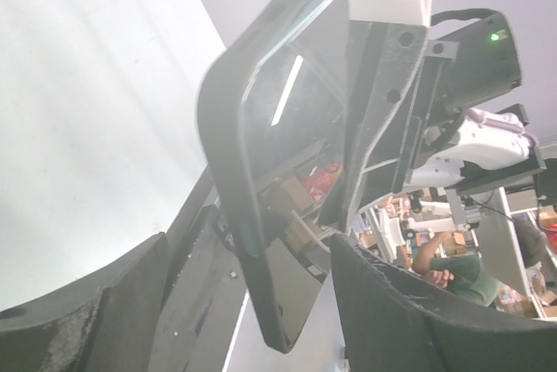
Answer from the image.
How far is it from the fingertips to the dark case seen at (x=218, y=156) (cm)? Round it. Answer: Looks like 6 cm.
